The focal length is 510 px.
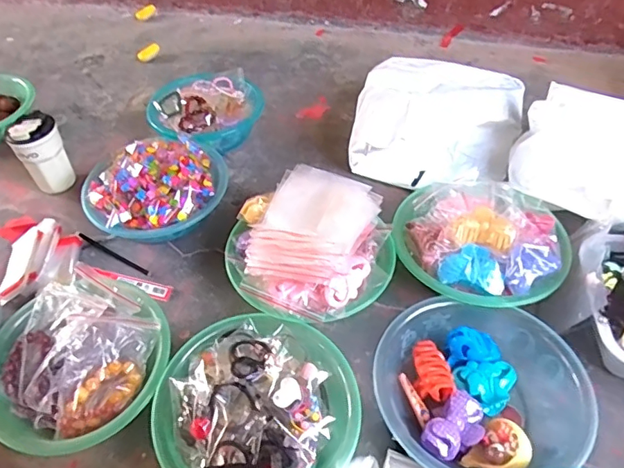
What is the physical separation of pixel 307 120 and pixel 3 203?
61.8cm

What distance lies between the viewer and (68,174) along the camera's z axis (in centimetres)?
92.8

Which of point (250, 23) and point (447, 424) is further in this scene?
point (250, 23)

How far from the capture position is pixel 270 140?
40.39 inches

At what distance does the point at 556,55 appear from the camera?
4.000 feet

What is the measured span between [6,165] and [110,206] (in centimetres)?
35.6

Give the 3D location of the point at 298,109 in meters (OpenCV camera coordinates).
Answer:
(-0.029, -0.267, 1.089)

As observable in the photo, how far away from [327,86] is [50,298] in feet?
2.449

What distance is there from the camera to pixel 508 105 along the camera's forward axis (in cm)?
96.4

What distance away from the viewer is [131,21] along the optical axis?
4.507 feet

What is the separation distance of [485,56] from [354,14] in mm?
340

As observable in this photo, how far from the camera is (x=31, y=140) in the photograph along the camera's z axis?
2.712 feet

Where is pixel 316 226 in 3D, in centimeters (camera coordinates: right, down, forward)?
(0.6, -1.1, 69.5)

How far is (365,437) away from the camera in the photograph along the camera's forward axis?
0.634 meters

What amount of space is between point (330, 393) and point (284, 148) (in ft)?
1.778

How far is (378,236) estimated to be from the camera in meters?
0.750

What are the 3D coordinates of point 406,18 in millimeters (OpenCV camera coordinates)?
(230, -532, 1273)

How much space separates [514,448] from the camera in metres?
0.579

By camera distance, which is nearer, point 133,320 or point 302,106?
point 133,320

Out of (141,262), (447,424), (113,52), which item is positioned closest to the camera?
(447,424)

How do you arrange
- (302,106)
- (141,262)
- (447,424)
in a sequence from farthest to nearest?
(302,106), (141,262), (447,424)

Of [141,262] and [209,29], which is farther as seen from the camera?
[209,29]

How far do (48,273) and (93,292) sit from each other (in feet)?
0.451
